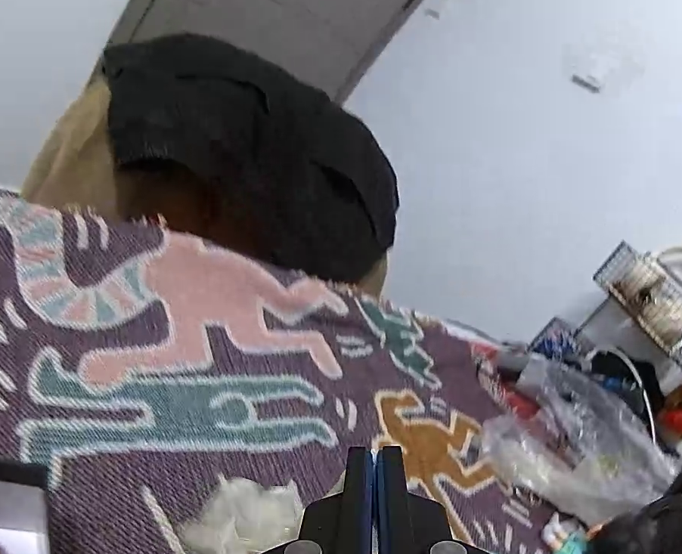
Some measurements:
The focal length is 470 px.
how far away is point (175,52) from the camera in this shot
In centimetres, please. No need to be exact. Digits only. 51
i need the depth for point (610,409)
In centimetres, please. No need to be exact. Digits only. 46
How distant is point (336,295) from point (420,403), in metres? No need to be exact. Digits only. 0.14
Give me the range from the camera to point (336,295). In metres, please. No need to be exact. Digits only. 0.48
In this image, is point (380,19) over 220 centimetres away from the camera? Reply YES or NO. NO
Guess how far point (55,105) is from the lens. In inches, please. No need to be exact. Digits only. 48
